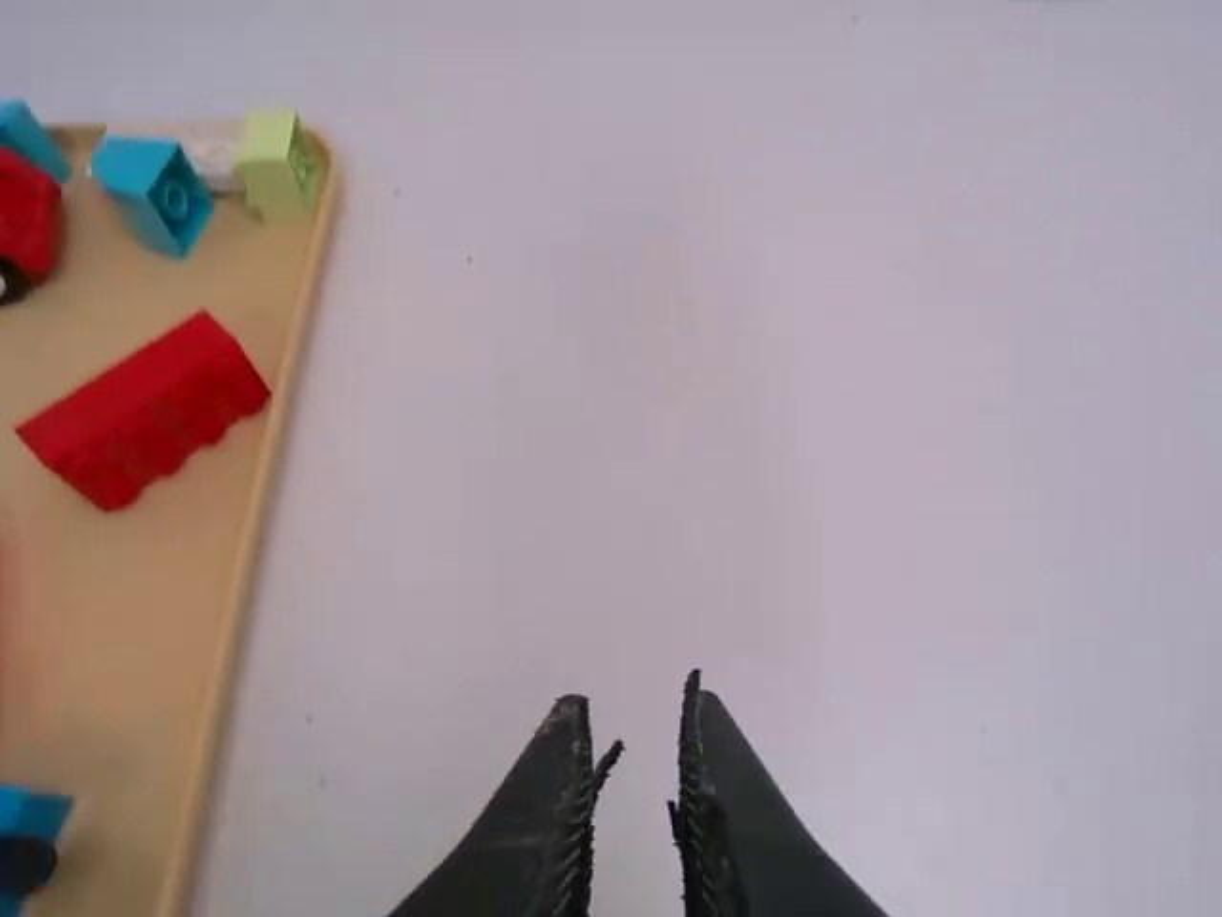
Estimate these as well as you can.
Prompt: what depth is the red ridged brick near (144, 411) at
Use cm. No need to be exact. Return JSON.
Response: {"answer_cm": 23}

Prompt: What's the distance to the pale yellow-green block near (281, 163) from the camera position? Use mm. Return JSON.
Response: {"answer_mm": 289}

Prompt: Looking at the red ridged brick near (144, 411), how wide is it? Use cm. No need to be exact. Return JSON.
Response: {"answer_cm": 4}

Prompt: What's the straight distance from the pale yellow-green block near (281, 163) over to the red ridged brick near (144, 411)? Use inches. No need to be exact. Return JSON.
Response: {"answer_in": 5}

